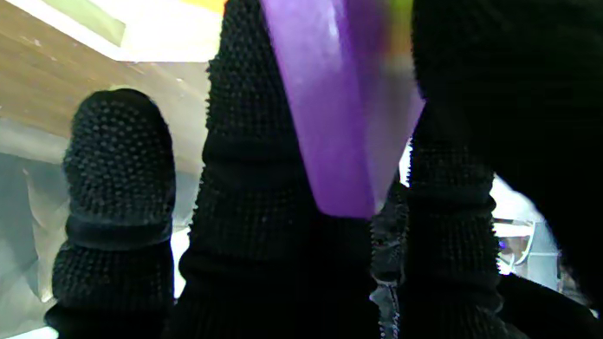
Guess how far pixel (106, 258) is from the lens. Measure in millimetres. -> 99
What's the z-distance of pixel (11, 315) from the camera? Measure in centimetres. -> 51.7
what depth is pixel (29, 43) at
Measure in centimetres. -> 18.6
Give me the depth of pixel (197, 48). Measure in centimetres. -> 14.8
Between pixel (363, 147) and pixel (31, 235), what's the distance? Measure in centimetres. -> 56.1
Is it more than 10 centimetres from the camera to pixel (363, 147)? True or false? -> False
